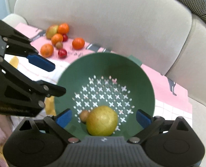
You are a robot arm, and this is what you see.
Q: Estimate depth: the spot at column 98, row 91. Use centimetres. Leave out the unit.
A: 26.8
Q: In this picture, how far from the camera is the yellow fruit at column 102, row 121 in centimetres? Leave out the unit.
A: 18.4
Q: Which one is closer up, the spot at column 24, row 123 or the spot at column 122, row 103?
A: spot at column 24, row 123
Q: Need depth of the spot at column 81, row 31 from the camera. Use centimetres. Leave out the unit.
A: 34.3
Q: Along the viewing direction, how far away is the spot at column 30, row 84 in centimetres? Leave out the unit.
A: 8.0
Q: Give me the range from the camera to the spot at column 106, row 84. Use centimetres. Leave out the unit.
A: 27.7
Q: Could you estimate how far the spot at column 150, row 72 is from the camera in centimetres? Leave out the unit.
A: 31.9
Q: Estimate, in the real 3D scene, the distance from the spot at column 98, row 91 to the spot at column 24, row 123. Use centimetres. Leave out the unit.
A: 21.2
